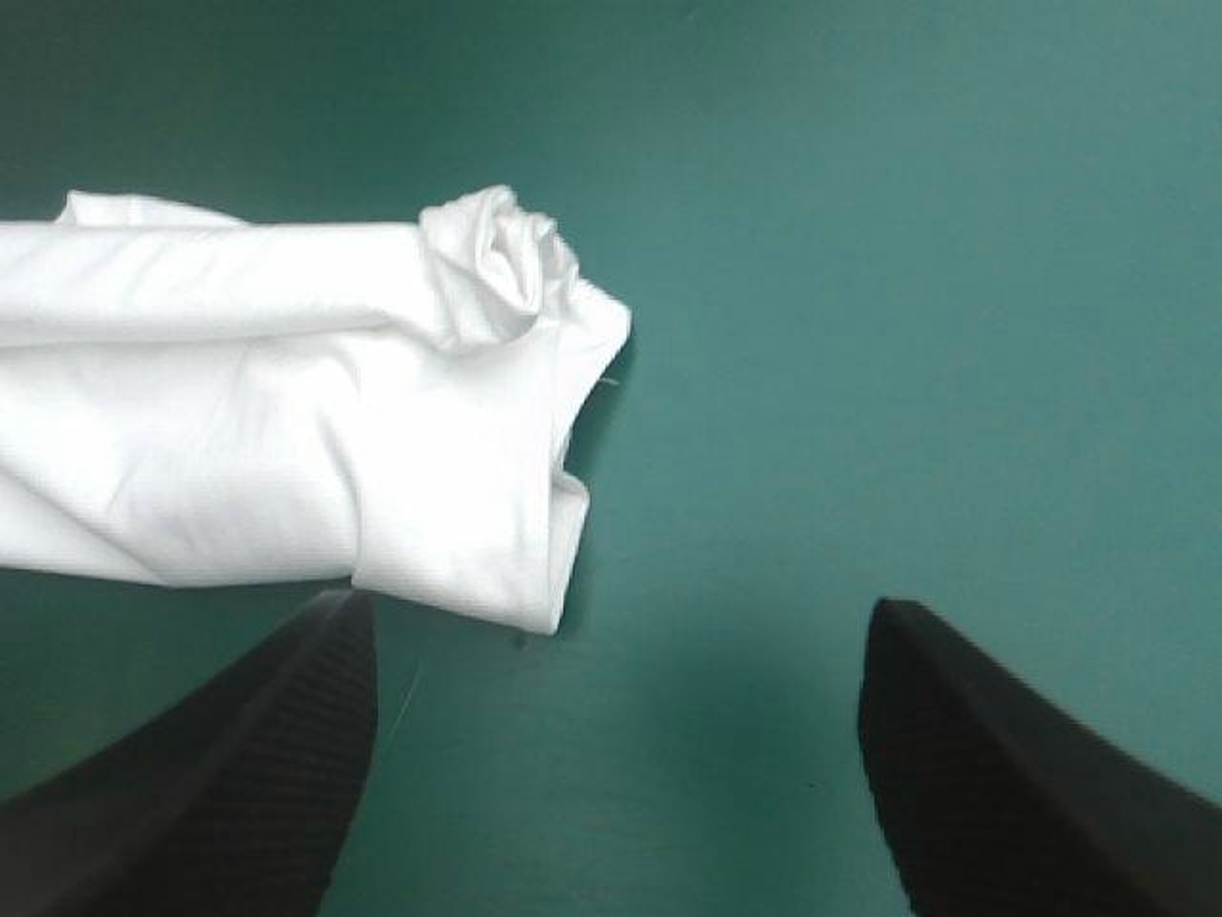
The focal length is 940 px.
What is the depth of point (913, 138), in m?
0.335
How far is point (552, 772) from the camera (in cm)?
29.7
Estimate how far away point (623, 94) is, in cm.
35.3
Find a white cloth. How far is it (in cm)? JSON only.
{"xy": [239, 402], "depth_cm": 31.5}
